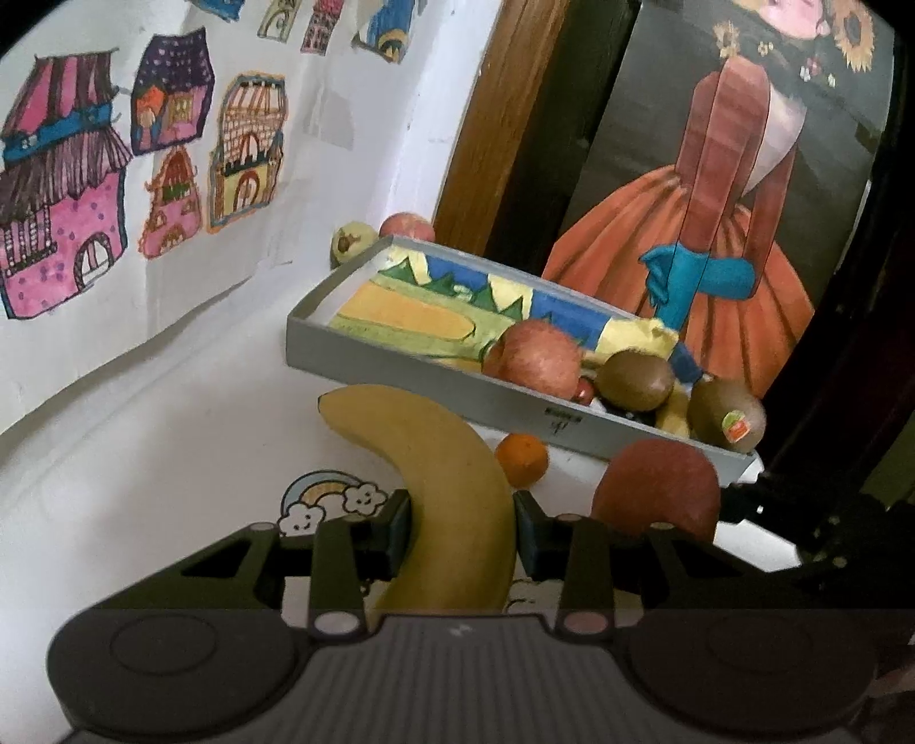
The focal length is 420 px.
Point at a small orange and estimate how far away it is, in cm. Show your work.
Pixel: (520, 458)
Edge pixels: (512, 433), (536, 481)
Size in the image = √((536 - 512)² + (481 - 433)²) = 54 px
Real size ≈ 3.0 cm
Distance from the camera = focal length × real size / size in the image = 420 × 3.0 / 54 = 23.3 cm
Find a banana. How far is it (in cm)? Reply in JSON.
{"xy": [440, 486], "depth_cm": 14.2}
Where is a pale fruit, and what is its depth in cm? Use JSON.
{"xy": [351, 240], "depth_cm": 40.5}
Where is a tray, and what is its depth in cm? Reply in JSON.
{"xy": [434, 383], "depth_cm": 25.9}
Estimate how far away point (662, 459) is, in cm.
15.8
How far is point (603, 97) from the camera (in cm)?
56.3
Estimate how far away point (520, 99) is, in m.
0.427
